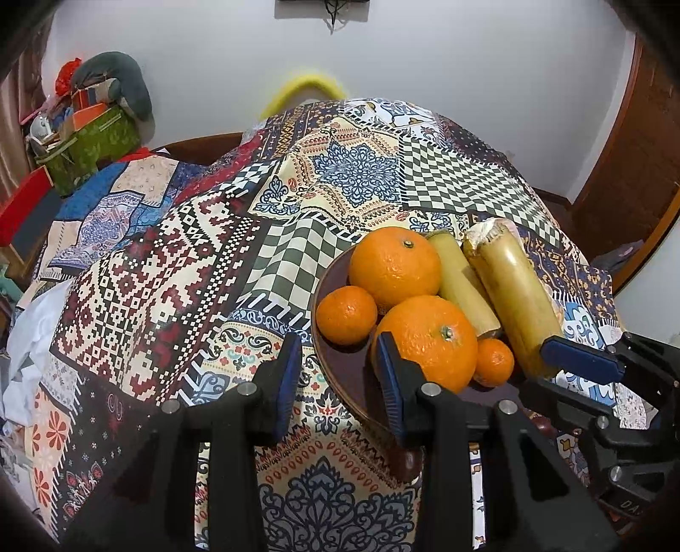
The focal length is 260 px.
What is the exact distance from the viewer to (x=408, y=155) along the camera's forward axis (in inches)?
14.26

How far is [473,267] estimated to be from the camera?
0.182 metres

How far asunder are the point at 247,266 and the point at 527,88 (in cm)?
172.7

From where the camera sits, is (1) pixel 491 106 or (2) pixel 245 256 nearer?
(2) pixel 245 256

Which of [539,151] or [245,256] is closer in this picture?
[245,256]

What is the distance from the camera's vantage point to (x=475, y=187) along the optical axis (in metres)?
0.333

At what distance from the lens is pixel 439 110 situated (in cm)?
113.0

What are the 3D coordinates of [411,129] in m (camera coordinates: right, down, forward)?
(0.126, -0.258, 0.404)

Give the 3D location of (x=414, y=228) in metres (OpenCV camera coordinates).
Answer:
(0.077, -0.048, 0.266)

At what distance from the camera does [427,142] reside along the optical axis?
1.292 ft

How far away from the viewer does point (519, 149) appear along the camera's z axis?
4.197ft

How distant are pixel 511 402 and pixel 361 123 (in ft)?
1.414

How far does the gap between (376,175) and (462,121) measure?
1.289 m

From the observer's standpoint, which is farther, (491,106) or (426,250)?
(491,106)

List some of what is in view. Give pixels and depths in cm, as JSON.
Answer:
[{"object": "tablecloth", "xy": [169, 271], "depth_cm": 17.4}, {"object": "large orange", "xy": [429, 339], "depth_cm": 12.1}]

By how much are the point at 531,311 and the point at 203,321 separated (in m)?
0.214

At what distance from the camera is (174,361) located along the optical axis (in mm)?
137

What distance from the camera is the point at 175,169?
2.008ft
